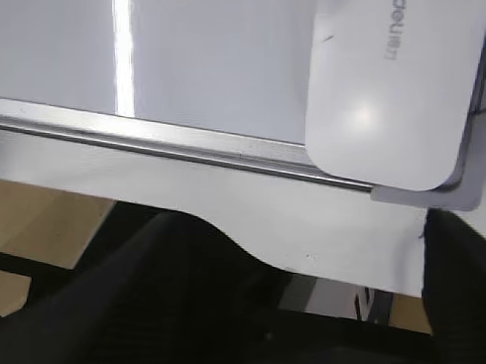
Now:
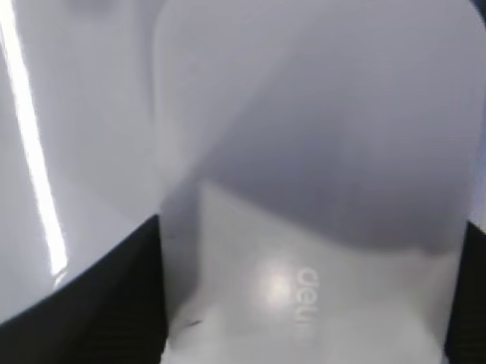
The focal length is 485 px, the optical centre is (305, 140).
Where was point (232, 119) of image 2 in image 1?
out of view
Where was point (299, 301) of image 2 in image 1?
[393, 23]
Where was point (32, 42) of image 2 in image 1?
out of view
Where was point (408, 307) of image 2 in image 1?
[457, 34]
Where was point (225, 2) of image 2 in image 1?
out of view
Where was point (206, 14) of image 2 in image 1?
out of view
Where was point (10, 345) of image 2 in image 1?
on the gripper
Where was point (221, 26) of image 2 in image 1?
out of view
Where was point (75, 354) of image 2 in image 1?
on the gripper
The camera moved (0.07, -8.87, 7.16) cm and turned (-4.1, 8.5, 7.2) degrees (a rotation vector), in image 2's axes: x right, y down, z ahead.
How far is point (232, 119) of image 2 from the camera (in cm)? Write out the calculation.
In image 1: out of view, so can't triangulate
Depth by eye ≈ 9.0 cm
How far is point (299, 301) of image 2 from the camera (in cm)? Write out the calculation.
In image 1: (393, 23)
Lens distortion: small
Corrected for the turn = (393, 23) rotated by (4.1, -8.5, -7.2) degrees = (304, -18)
Parallax in y = -18 − 301 = -319 px
Pixels from centre = -18 − 140 = -158 px
Depth = (focal length × move down − pixels from centre × move ahead) / parallax = (485 × (-8.87) − (-158) × 7.16) / (-319) = (-4301.95 − (-1131.28)) / (-319) = -3170.67 / (-319) = 9.9 cm
